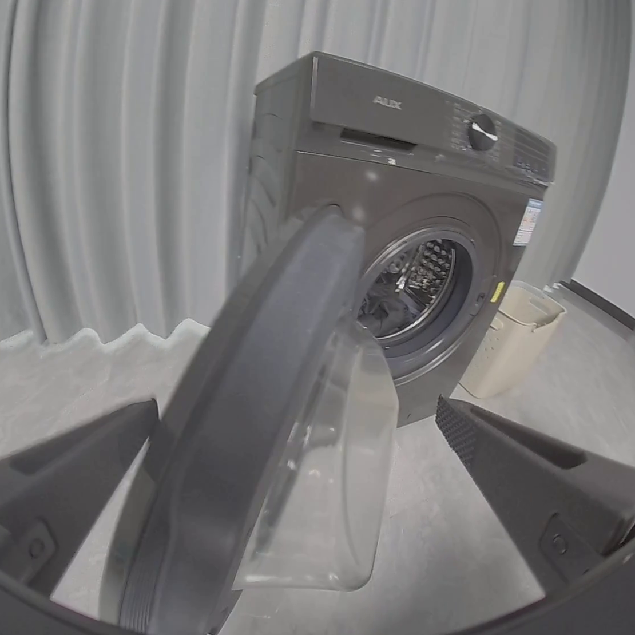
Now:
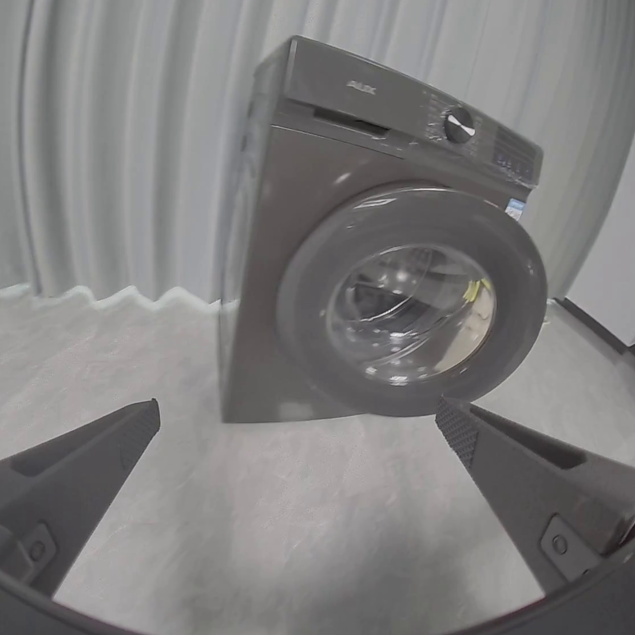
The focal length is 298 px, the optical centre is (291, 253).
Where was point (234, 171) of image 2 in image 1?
[238, 194]
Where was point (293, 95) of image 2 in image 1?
[317, 117]
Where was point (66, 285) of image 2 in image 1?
[71, 329]
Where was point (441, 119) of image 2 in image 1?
[465, 128]
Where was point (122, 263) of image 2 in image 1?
[128, 302]
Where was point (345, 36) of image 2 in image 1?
[340, 45]
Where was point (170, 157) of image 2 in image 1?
[170, 185]
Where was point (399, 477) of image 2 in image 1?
[441, 488]
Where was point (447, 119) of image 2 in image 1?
[470, 128]
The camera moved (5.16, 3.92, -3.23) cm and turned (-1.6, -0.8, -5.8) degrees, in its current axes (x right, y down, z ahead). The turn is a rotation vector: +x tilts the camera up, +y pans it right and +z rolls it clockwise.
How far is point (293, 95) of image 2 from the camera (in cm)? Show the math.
Same point in image 1: (317, 117)
Lens distortion: too large to triangulate
Depth ≈ 36.0 cm
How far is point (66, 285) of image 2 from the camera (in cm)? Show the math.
Same point in image 1: (71, 329)
Lens distortion: too large to triangulate
Depth ≈ 93.8 cm
